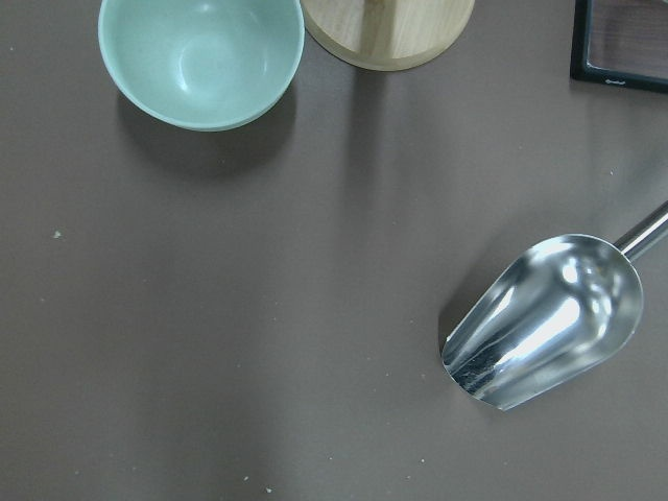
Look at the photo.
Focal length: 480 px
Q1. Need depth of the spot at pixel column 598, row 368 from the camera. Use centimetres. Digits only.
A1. 38.3

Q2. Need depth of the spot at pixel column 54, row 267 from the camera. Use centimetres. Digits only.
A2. 36.0

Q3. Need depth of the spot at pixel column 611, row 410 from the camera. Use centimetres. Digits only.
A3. 38.2

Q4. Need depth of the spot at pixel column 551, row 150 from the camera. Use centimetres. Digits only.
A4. 39.0

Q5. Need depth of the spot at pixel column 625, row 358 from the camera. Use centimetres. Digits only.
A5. 38.5

